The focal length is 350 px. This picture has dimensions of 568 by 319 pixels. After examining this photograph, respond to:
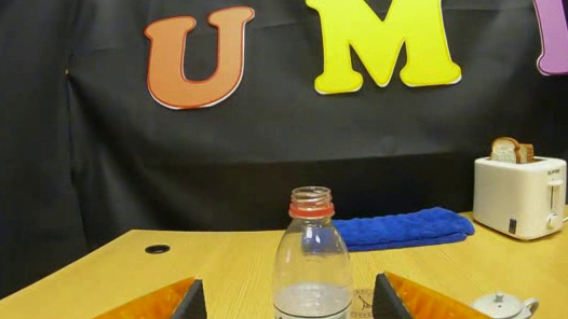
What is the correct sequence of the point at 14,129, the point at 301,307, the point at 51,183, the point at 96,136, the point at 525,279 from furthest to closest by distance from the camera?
1. the point at 96,136
2. the point at 51,183
3. the point at 14,129
4. the point at 525,279
5. the point at 301,307

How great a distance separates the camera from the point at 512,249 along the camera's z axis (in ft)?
1.530

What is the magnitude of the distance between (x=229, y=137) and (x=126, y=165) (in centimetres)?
28.4

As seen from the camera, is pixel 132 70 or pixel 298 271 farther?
pixel 132 70

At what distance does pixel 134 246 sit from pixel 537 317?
0.679m

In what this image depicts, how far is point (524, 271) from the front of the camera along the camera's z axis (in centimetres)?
38.4

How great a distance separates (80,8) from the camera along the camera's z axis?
0.753 m

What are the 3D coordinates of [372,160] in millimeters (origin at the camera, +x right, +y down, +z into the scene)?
(181, 3, 686)

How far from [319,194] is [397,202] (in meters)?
0.542

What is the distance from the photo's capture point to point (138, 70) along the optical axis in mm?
758

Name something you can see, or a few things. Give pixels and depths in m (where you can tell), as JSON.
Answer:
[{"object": "round coaster", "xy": [362, 305], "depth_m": 0.372}, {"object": "clear water bottle", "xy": [312, 296]}, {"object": "teapot", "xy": [503, 307]}]

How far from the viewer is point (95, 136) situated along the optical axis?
2.572 feet

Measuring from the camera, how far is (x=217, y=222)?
2.539ft

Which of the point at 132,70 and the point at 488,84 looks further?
the point at 132,70

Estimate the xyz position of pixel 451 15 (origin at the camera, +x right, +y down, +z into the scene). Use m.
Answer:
(0.375, -0.361, 0.633)

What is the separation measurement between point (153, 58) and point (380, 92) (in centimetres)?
54.0

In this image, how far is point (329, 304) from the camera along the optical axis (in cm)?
20.3

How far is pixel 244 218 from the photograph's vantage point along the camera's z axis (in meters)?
0.763
